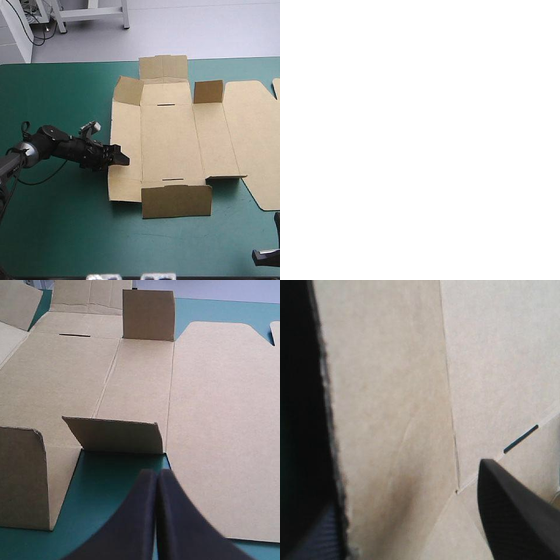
1. If I'm looking through this camera, how far away is the box @ column 232, row 401 (centimeters)? Just the number.
42.9
2. How far sideways must you move the gripper to be aligned with the box @ column 232, row 401 (centimeters)?
11.2 to the right
